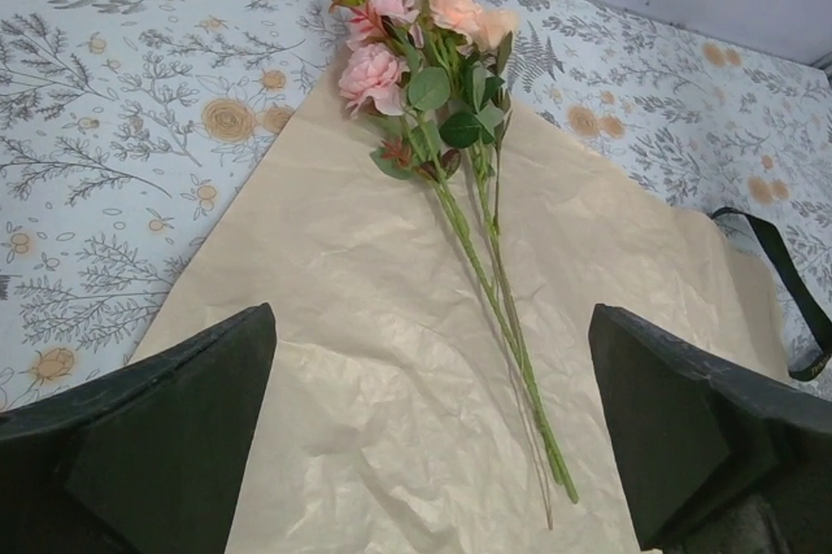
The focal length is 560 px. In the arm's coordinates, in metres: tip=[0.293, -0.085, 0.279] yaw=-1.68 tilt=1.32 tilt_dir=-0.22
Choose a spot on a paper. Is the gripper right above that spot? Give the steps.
Paper: pixel (391, 470)
Spot straight below the gripper: (283, 424)
Offset right in the picture ≈ 0.074 m
Offset up in the picture ≈ -0.026 m
Picture right, in the arm's axes = (cos(yaw), sin(yaw)) = (cos(-1.68), sin(-1.68)) = (-0.109, -0.994)
Picture up, in the arm's axes = (-sin(yaw), cos(yaw)) = (0.994, -0.109)
Move = offset right × picture right + offset up × picture up = 0.074 × (-0.109, -0.994) + (-0.026) × (0.994, -0.109) = (-0.034, -0.071) m
Goal = tip + move = (0.293, -0.085) + (-0.034, -0.071) = (0.259, -0.156) m
Distance to move = √((-0.034)² + (-0.071)²) = 0.079 m
Lined up (within 0.02 m)? 0.079 ≥ 0.02, so no
